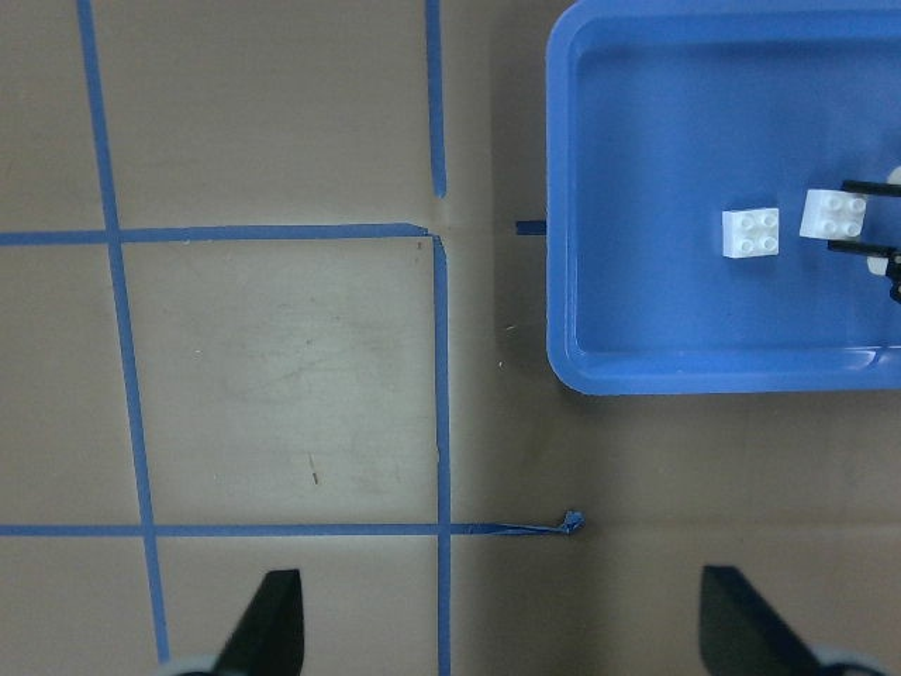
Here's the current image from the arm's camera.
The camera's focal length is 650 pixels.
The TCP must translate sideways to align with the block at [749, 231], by 7.5 inches right.
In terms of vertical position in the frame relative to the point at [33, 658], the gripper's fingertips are further up.
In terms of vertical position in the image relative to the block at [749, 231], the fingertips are further down.
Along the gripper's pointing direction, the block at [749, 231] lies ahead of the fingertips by 12.1 inches.
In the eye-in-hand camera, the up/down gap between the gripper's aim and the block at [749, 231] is 3.9 inches up.
